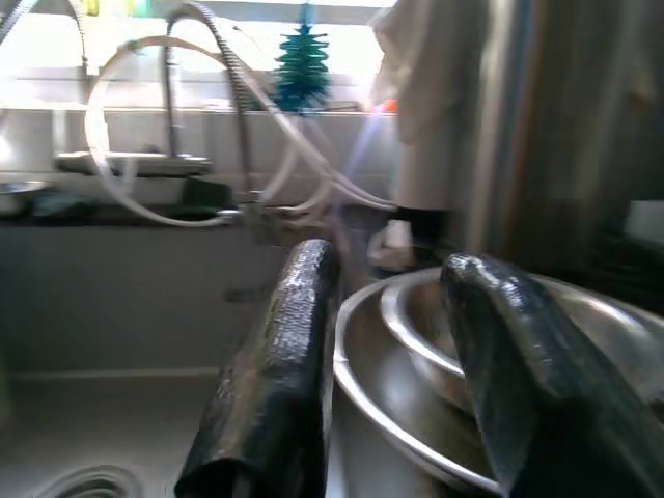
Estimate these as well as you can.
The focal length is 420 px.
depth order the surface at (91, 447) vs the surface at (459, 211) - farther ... the surface at (91, 447)
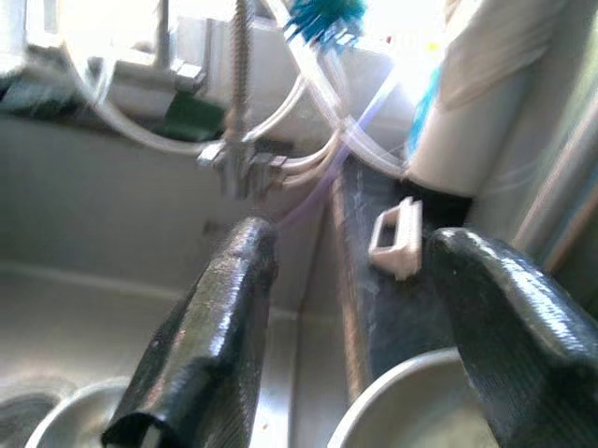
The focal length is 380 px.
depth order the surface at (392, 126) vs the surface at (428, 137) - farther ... the surface at (392, 126)
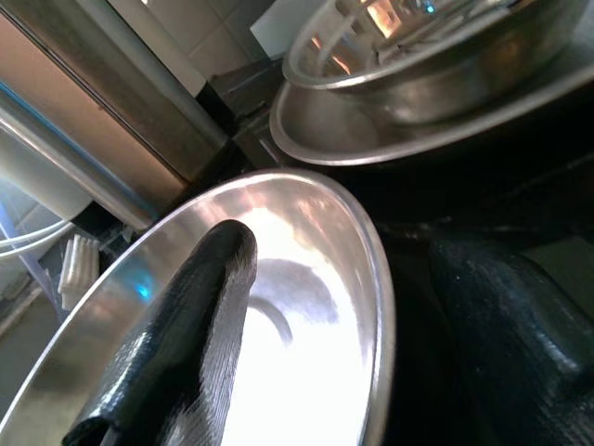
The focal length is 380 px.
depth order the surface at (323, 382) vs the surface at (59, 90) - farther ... the surface at (59, 90)
